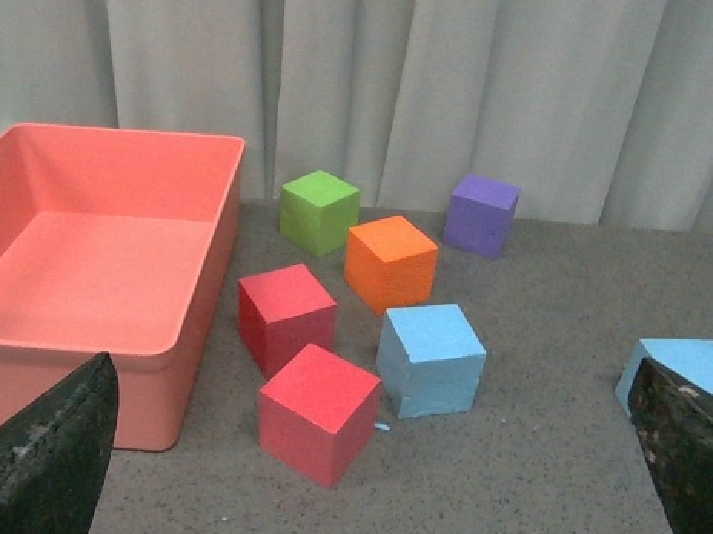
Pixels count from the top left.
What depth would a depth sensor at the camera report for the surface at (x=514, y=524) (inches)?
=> 15.8
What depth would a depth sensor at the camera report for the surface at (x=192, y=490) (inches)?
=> 15.5
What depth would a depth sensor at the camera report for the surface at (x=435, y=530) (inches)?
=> 15.4
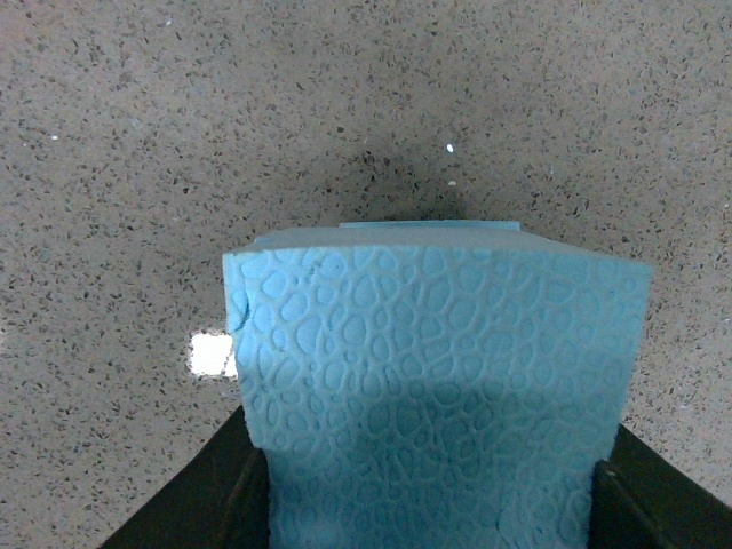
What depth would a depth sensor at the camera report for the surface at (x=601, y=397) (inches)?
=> 2.7
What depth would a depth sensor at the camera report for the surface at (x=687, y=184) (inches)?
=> 8.4
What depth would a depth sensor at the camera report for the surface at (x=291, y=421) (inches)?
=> 2.8
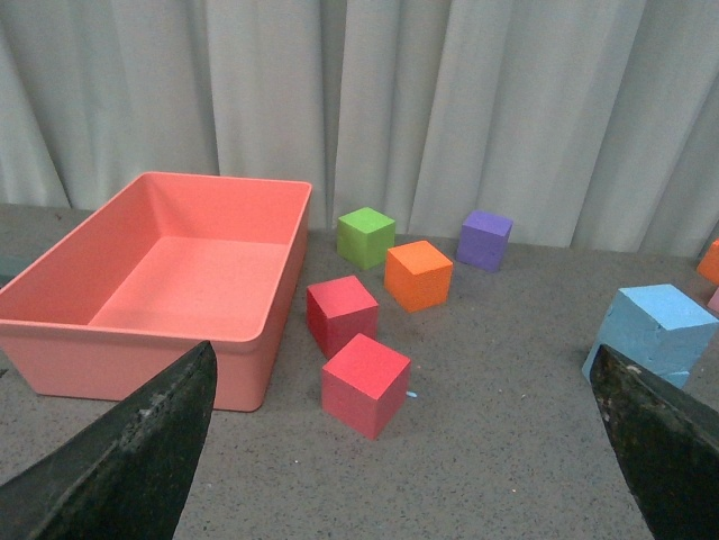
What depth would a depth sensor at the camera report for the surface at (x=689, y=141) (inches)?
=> 24.9
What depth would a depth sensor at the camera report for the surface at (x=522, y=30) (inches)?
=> 22.6
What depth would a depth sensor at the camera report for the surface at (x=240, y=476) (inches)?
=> 14.6
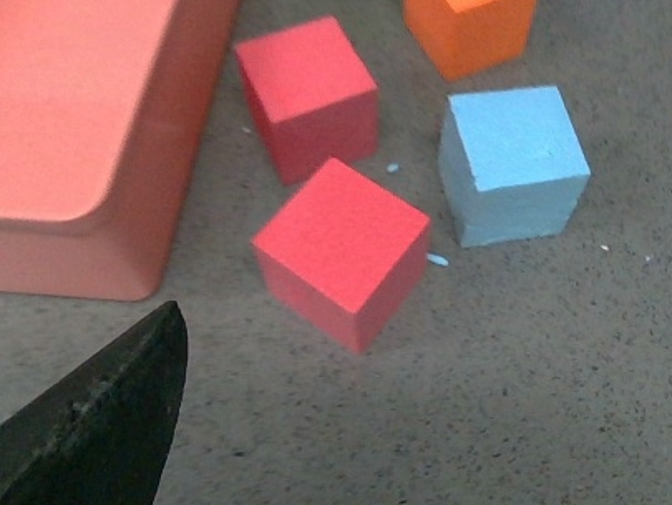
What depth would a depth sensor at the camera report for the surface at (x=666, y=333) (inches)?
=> 13.1
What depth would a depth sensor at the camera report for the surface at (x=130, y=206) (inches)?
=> 11.7
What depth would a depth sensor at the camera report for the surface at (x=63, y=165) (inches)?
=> 15.7
